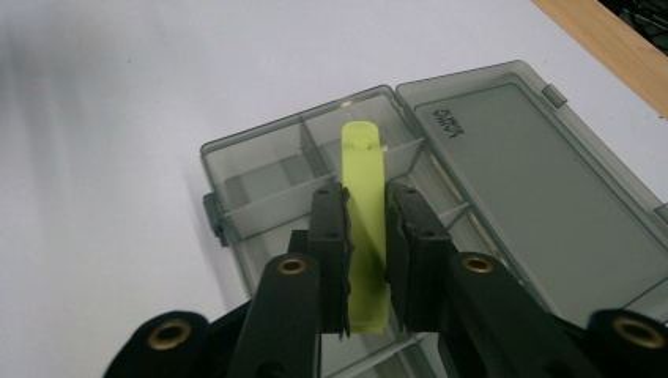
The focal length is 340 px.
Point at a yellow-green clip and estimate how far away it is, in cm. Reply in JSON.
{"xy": [363, 229], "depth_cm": 8.9}
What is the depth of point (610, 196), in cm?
23.9
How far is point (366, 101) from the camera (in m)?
0.234
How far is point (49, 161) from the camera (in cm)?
24.3
